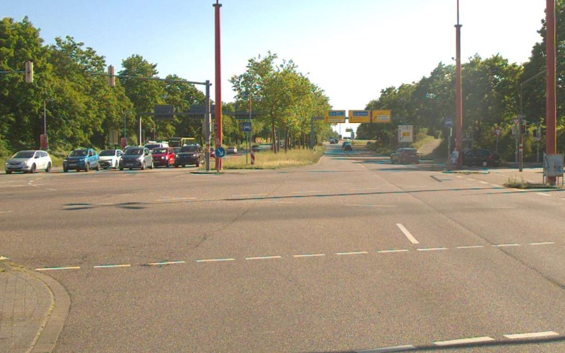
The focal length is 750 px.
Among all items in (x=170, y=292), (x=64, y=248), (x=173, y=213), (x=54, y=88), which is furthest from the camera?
(x=54, y=88)

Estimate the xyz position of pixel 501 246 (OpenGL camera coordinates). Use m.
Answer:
(3.57, -1.09, -12.04)

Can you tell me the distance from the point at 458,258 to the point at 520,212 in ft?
25.7

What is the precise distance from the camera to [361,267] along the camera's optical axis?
32.4 ft

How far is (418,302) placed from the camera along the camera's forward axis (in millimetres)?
7582

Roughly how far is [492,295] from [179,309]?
130 inches

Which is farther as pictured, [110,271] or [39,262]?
[39,262]

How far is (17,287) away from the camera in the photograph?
28.7 feet

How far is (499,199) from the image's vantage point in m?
21.6

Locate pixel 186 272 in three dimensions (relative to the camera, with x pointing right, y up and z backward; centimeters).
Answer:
(-121, -116, -965)

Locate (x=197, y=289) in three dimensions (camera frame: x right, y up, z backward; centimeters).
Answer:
(-95, -120, -851)

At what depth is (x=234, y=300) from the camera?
7.85 m

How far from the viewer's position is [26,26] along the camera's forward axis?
2619 inches

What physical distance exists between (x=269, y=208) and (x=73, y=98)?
2469 inches

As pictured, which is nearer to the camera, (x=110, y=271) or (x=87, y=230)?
(x=110, y=271)

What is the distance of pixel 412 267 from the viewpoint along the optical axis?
9.84 m

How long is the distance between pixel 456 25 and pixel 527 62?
1931 centimetres

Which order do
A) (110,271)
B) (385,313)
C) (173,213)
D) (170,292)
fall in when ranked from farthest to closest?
(173,213) → (110,271) → (170,292) → (385,313)

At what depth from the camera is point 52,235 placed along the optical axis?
1338cm

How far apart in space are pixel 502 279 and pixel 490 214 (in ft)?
28.3

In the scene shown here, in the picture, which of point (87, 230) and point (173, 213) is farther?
point (173, 213)

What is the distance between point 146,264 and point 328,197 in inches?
517

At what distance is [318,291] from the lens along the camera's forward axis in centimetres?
832
